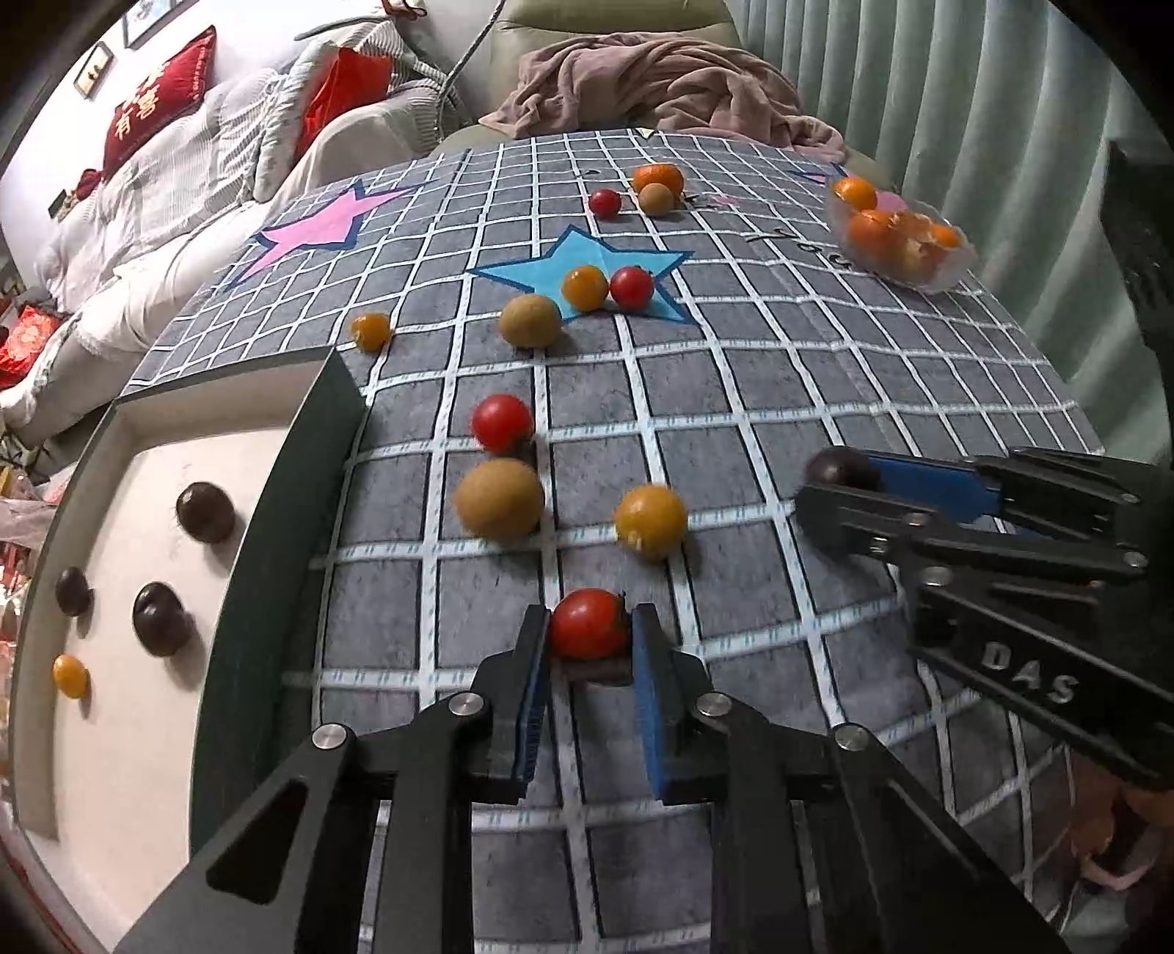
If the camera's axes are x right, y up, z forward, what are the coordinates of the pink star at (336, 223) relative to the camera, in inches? (-9.7, 10.6, 12.8)
